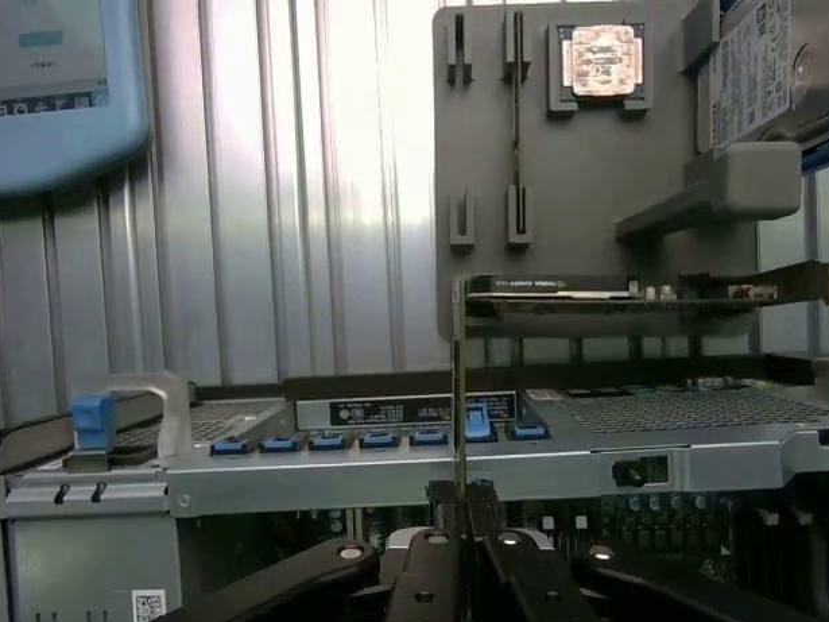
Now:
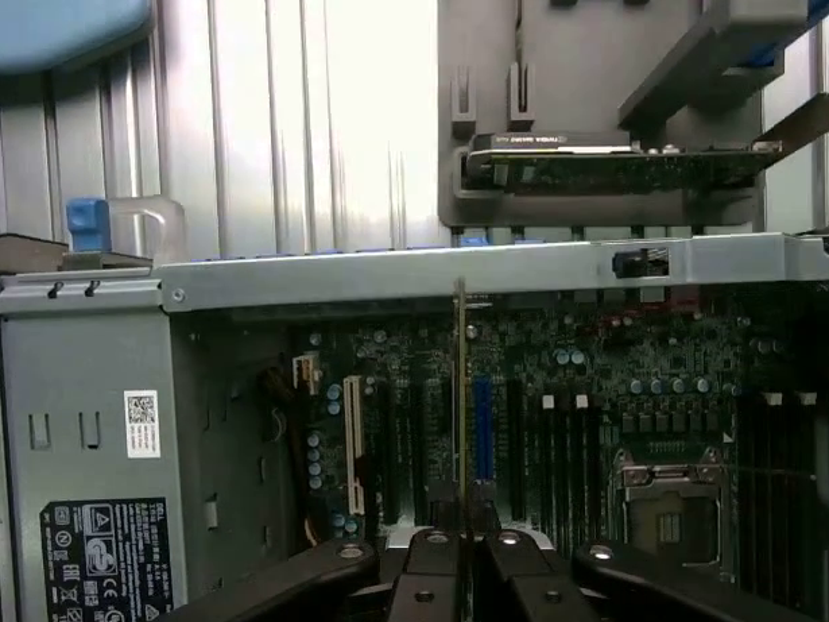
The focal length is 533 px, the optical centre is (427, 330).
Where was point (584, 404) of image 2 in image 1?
[583, 525]
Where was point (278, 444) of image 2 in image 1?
hidden
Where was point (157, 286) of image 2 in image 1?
[163, 492]
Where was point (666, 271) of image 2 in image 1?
[665, 477]
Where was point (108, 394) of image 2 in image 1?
[115, 593]
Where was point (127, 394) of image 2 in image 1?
[135, 593]
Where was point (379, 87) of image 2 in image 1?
[377, 199]
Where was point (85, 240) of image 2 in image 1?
[90, 439]
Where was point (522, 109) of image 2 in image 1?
[520, 231]
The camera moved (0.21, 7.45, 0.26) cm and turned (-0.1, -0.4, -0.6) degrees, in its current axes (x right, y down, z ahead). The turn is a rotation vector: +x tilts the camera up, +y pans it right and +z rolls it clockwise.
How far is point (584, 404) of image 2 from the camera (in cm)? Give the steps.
Match in image 1: (583, 525)
Lens distortion: small
With the camera's turn undone = (583, 525) rotated by (0.1, 0.4, 0.6) degrees = (585, 526)
Parallax in y = 526 - 404 = 122 px
Pixels from centre = 526 - 330 = 196 px
Depth = (focal length * move down - pixels from centre * move ahead) / parallax = (533 * 7.45 - 196 * 0.26) / 122 = (3970.85 - 50.96) / 122 = 3919.89 / 122 = 32.1 cm
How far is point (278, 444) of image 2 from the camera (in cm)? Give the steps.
Match in image 1: hidden, so can't triangulate
Depth ≈ 31.5 cm
